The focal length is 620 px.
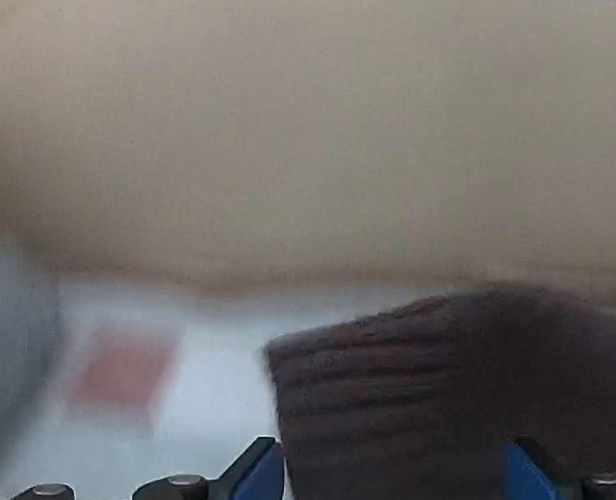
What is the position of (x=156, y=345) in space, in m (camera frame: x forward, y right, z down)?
(0.338, -0.086, 0.052)

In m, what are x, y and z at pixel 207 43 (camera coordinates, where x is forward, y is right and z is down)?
(0.314, -0.055, -0.111)

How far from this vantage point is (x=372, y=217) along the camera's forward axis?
1.177ft

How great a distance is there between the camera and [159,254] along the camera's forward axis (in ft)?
1.331

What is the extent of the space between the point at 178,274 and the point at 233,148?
9.5 cm

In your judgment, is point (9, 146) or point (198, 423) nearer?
point (198, 423)

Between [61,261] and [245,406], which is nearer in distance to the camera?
[245,406]

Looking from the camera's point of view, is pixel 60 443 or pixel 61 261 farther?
pixel 61 261

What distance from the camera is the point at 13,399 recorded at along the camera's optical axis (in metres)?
0.304

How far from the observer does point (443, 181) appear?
0.336 m

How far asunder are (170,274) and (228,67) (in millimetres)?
143

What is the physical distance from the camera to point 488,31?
0.278m

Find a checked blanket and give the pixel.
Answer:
(208, 458)

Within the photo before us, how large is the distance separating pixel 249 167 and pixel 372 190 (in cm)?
7.2

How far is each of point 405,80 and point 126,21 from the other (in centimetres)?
15.4

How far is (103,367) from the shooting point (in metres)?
0.329

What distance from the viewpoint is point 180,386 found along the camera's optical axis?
0.310 meters

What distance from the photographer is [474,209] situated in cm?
34.1
